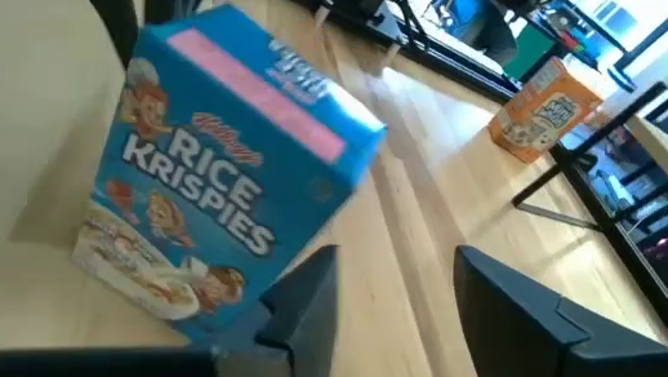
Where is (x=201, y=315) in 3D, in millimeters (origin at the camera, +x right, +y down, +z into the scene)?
(-52, 50, 169)

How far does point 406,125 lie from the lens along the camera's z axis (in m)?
0.43

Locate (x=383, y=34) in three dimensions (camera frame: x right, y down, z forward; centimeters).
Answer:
(6.2, -19.0, 51.0)

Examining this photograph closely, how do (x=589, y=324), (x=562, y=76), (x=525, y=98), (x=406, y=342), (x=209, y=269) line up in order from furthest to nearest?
(x=525, y=98) > (x=562, y=76) > (x=406, y=342) > (x=209, y=269) > (x=589, y=324)

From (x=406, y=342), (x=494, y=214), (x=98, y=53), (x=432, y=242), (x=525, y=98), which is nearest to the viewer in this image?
(x=406, y=342)

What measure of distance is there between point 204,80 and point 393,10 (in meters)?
0.51

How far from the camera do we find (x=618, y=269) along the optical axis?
49.3cm

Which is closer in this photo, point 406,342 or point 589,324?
point 589,324

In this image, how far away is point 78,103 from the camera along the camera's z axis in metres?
0.24

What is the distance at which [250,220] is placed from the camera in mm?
130

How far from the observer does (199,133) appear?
11.9cm

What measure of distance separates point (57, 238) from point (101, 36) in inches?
6.08

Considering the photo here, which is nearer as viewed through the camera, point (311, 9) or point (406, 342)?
point (406, 342)

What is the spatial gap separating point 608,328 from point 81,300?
0.18 m

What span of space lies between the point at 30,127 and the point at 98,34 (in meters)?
0.10

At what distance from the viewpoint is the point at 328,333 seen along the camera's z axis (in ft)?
0.27

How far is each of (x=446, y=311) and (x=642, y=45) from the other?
18.506 ft

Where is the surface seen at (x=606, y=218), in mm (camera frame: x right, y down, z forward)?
(378, 42, 548)

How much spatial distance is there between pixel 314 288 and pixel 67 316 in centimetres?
13.8

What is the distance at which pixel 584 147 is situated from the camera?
39.4cm

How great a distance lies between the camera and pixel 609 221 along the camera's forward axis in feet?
1.78

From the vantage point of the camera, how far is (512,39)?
300.5cm

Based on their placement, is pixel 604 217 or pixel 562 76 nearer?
pixel 562 76
